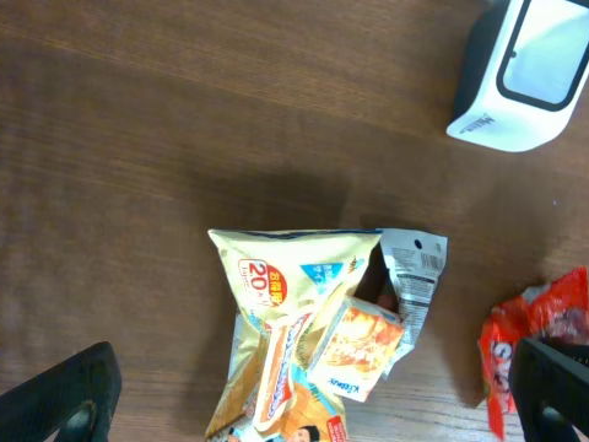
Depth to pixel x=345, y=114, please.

35.9 cm, roughly.

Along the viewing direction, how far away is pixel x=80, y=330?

About 32.7 cm.

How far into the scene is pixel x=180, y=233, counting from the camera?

It's 33.9 cm away.

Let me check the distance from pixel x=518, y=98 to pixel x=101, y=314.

Roughly 38.1 cm in a straight line.

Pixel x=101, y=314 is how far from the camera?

Its depth is about 33.0 cm.

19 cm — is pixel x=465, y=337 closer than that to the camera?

No.

